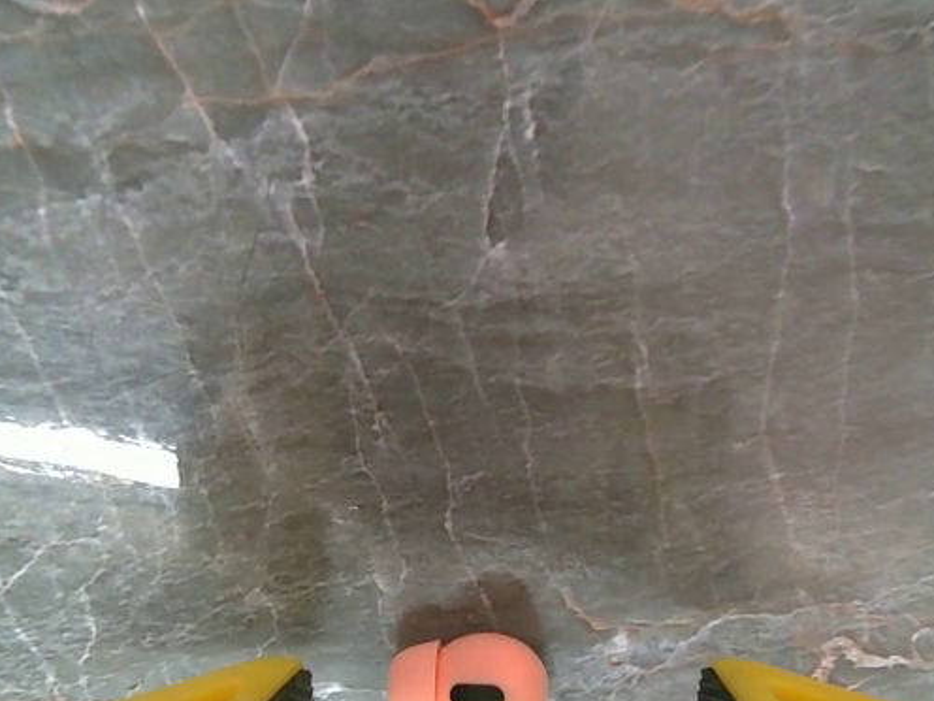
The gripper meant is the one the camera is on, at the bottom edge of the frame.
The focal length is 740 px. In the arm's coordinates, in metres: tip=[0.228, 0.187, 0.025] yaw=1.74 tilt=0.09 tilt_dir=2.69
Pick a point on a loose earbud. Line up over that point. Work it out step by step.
Loose earbud: pixel (467, 694)
Spot straight below the gripper: (505, 686)
Error right in the picture ≈ -0.004 m
Error up in the picture ≈ -0.001 m
Picture right, in the arm's axes = (cos(yaw), sin(yaw)) = (cos(1.74), sin(1.74)) = (-0.168, 0.986)
Picture up, in the arm's axes = (-sin(yaw), cos(yaw)) = (-0.986, -0.168)
Move = error right * picture right + error up * picture up = -0.004 * (-0.168, 0.986) + (-0.001) * (-0.986, -0.168) = (0.002, -0.004) m
Goal = tip + move = (0.228, 0.187) + (0.002, -0.004) = (0.230, 0.183) m
Length of the move = sqrt(0.002^2 + (-0.004)^2) = 0.004 m
Lined up before moving (within 0.02 m)? 0.004 < 0.02, so yes
